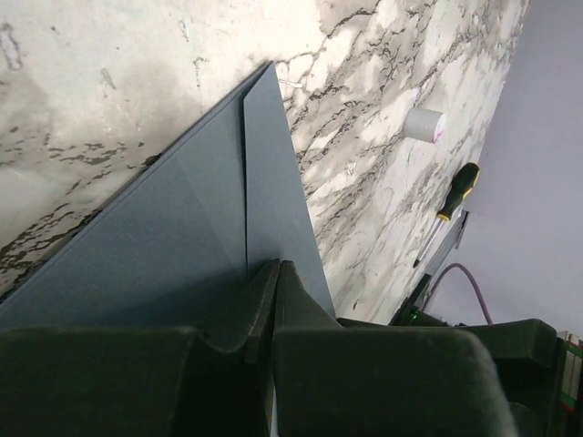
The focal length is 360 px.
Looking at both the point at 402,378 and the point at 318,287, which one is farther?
the point at 318,287

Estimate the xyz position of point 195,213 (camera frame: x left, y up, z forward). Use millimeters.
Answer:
(29, 3, 103)

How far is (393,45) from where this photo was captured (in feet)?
0.58

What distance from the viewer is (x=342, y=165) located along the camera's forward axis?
177 millimetres

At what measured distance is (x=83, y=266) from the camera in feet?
0.26

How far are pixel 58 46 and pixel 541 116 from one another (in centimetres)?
67.6

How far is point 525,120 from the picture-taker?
0.57 m

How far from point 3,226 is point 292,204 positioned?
9.8 cm

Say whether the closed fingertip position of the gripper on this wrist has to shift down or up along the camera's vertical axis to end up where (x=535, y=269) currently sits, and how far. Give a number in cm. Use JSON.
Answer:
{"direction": "down", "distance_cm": 7.3}

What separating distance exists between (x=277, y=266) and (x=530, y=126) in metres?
0.61

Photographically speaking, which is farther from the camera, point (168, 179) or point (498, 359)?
point (498, 359)

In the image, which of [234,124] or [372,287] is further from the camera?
[372,287]

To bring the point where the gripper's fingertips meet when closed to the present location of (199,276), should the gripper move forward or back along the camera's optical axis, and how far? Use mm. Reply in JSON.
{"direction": "back", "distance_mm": 35}

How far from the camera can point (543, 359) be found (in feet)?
0.51

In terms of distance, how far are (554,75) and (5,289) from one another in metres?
0.68

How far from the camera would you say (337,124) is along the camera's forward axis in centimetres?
15.8

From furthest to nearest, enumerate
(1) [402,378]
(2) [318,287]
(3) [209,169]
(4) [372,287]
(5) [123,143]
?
(4) [372,287]
(2) [318,287]
(3) [209,169]
(5) [123,143]
(1) [402,378]

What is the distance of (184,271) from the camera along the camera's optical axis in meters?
0.11

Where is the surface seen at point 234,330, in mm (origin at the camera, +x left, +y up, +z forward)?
(13, -23, 78)

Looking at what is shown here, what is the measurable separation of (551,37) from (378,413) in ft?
2.19

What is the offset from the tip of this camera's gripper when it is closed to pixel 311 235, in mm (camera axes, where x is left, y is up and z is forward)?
(-15, 13, 24)

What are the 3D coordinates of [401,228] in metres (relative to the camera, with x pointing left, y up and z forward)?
(-0.097, -0.005, 0.325)

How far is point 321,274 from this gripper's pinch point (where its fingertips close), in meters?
0.06

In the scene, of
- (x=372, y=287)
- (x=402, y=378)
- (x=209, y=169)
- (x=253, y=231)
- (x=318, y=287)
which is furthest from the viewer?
(x=372, y=287)

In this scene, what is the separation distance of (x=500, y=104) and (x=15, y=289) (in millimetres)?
678

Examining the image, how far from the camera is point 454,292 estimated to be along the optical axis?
807 mm

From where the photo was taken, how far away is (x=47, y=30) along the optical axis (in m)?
0.06
